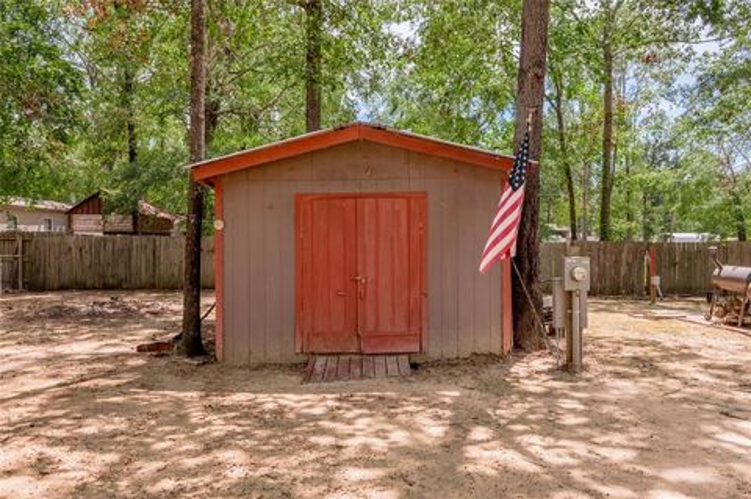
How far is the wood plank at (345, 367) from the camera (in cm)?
626.0
